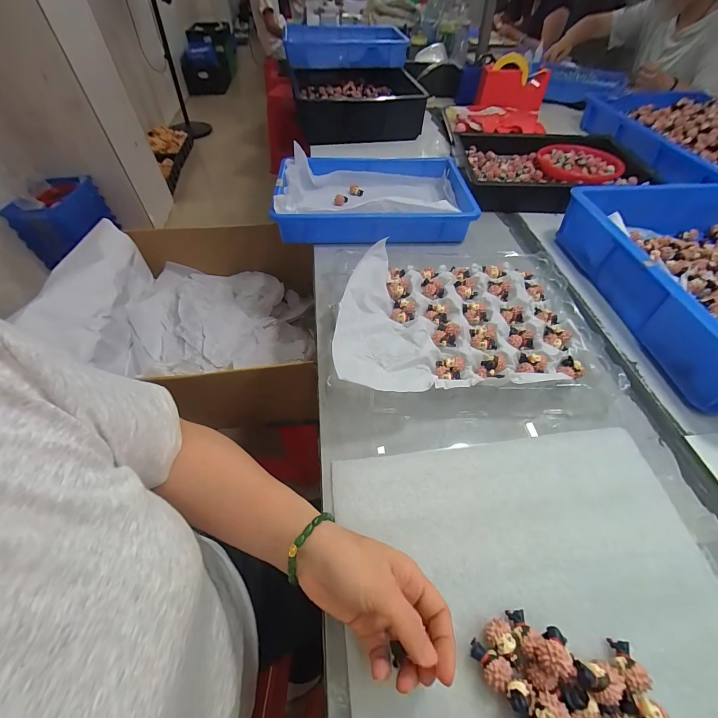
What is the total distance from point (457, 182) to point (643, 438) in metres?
0.556

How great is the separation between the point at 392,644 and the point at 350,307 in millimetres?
341

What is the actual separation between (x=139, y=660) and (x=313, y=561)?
0.106 meters

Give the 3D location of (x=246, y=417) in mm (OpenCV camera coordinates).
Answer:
(-210, 109, 615)

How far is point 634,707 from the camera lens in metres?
0.231

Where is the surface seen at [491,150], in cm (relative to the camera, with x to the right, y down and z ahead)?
(32.6, -51.2, 80.9)

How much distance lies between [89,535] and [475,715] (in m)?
0.287

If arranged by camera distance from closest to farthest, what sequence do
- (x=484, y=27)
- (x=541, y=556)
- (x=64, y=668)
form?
(x=64, y=668) < (x=541, y=556) < (x=484, y=27)

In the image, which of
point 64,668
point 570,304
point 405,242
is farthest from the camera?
point 405,242

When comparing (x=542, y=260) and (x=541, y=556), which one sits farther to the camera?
(x=542, y=260)

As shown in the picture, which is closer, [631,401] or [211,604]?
[211,604]

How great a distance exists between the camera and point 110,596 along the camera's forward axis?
0.176m

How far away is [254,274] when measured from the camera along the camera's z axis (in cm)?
80.2

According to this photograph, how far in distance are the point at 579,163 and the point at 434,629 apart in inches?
38.07

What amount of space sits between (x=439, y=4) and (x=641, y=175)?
42.33 inches

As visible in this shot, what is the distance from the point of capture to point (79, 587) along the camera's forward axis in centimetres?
16.6

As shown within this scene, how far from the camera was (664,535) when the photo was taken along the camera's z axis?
12.49 inches

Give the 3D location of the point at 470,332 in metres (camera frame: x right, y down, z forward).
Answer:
(0.145, -0.034, 0.429)

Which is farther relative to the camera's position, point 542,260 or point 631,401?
point 542,260

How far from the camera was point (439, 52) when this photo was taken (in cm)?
114.8

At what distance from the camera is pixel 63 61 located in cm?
158.4

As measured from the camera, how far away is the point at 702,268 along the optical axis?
0.543m

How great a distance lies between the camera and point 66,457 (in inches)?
7.20
